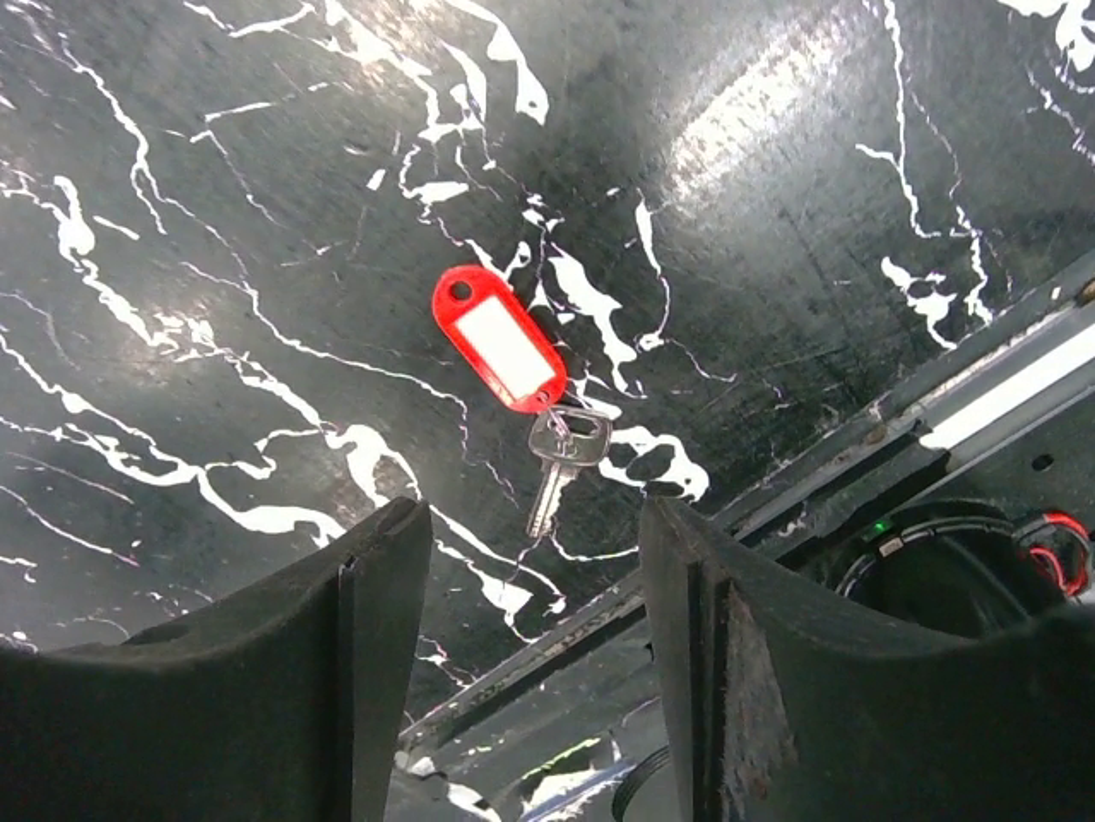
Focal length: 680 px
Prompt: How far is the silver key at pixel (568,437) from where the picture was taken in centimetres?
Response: 21.0 centimetres

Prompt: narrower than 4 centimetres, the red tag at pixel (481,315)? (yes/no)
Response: Yes

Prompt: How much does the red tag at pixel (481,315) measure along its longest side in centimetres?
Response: 5.0 centimetres

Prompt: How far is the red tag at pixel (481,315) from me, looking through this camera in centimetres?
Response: 18.9 centimetres

